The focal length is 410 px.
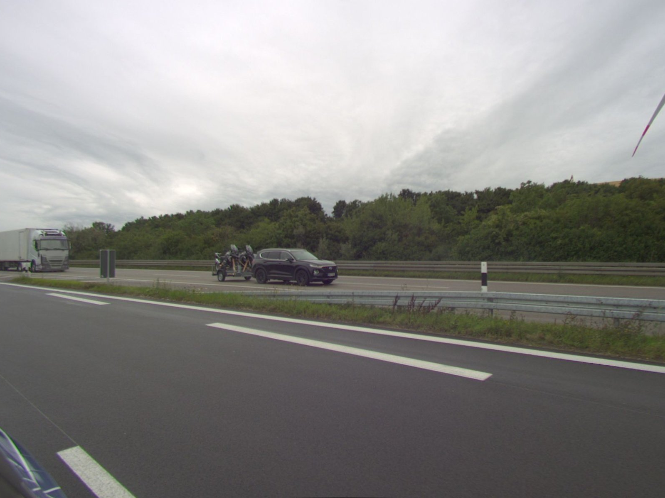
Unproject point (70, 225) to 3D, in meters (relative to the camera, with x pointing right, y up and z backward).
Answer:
(-39.28, 3.44, -63.85)

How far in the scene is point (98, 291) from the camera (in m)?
17.4

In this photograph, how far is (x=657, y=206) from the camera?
2079cm

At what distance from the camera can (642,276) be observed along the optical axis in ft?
56.8

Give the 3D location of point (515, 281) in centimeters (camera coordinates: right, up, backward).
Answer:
(866, -151, -1930)

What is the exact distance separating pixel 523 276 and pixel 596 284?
3.36m

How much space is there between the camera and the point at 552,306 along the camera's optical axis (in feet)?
22.2

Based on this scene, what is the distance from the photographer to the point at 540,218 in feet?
75.8

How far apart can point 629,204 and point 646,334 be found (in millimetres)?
19040

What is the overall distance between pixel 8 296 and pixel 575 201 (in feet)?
92.7

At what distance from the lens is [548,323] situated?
7.36 metres

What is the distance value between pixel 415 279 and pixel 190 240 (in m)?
38.9

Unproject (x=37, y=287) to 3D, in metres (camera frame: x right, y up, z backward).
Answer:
(-14.77, -1.89, -21.37)

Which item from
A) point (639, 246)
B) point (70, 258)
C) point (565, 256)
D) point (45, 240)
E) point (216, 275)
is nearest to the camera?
point (639, 246)

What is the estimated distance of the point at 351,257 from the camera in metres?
29.2

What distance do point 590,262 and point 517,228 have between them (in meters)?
5.33

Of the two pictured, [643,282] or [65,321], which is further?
[643,282]

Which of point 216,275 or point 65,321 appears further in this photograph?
point 216,275

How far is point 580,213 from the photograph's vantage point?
2252 cm

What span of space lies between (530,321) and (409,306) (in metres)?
2.30

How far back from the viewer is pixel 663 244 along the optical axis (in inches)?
726

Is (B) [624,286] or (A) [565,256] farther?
(A) [565,256]

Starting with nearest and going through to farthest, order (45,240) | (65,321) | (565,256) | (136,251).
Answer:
(65,321), (565,256), (45,240), (136,251)
